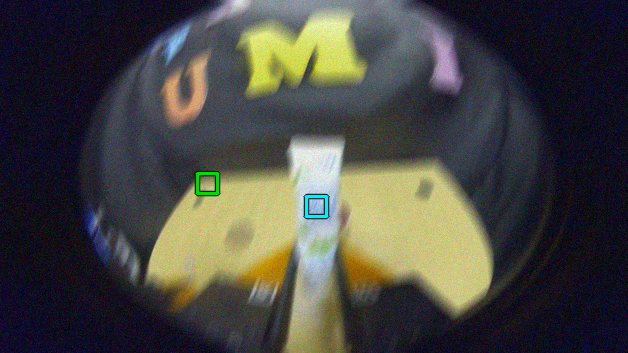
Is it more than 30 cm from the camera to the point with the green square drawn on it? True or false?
True
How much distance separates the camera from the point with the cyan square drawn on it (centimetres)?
About 11.7 cm
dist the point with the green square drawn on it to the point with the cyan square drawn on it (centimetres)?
About 72.6 cm
